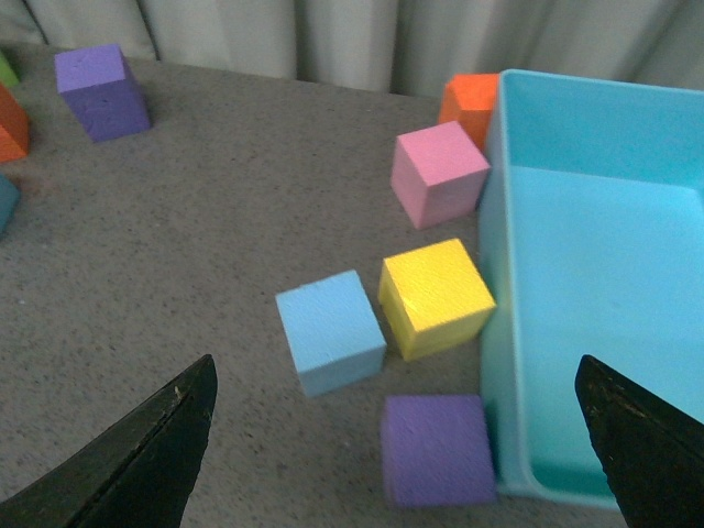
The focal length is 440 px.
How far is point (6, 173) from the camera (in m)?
0.425
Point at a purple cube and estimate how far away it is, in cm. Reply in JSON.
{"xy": [437, 449], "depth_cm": 24.8}
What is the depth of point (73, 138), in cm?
45.1
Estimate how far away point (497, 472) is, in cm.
25.6
